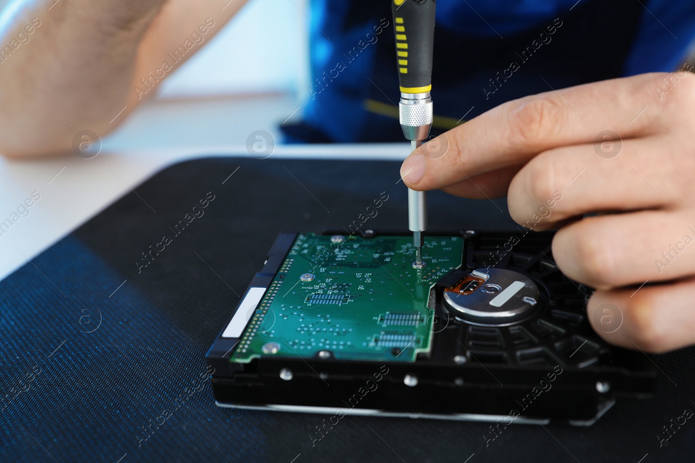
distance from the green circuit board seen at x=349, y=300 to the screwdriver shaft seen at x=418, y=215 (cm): 4
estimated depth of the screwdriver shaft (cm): 28
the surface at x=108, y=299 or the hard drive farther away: surface at x=108, y=299
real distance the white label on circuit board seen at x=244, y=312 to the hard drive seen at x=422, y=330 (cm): 6
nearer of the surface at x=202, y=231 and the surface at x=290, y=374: surface at x=290, y=374
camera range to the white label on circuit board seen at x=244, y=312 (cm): 27
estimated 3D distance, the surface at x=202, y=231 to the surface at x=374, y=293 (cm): 13
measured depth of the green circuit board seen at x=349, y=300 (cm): 27
